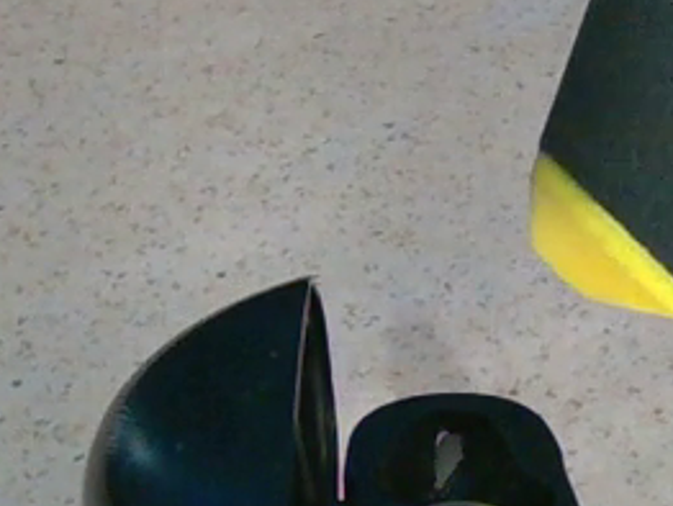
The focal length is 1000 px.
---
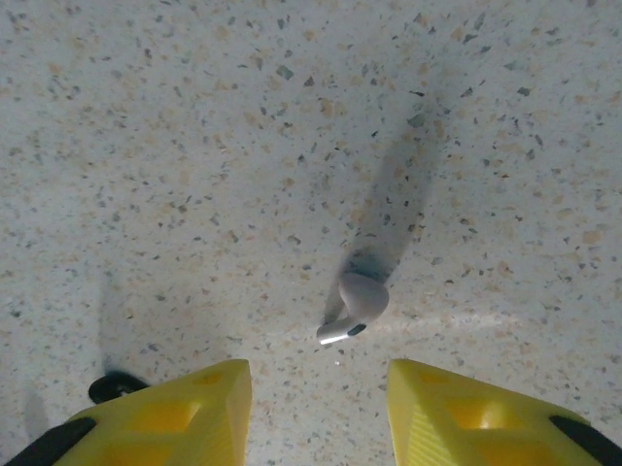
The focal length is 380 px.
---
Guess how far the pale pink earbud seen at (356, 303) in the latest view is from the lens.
12.1 cm

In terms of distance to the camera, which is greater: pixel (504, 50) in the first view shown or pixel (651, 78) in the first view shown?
pixel (504, 50) in the first view shown

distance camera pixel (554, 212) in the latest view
10.6 cm

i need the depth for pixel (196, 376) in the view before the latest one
7.5 cm

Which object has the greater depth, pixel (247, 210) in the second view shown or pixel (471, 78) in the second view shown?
pixel (247, 210) in the second view shown

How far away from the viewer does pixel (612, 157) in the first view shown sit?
14.4 cm

